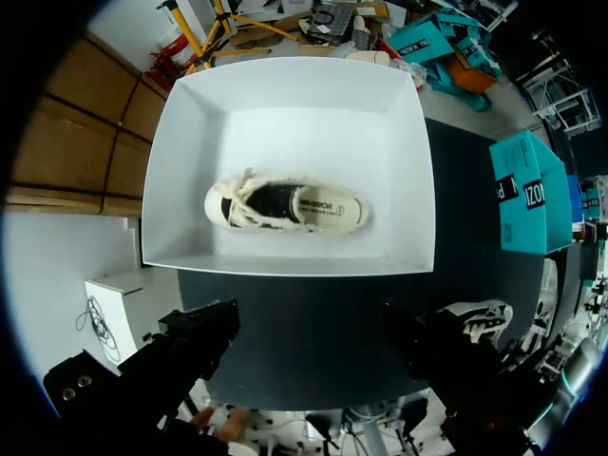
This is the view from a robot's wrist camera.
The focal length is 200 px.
quick q: the point at (344, 223) under 200 mm from the cam? Yes or no?
=> No
From where the camera stands, is the point at (351, 324) or the point at (455, 114) closer? Reply in plain English.
=> From the camera's viewpoint, the closer of the point at (351, 324) and the point at (455, 114) is the point at (351, 324).
The point at (332, 285) is less than 660 mm from camera, true? Yes or no?
=> Yes
How far apart are the point at (224, 288) and the point at (455, 114) in real space, point to point? Reply in plain English.
=> The point at (224, 288) and the point at (455, 114) sit about 1924 mm from each other.
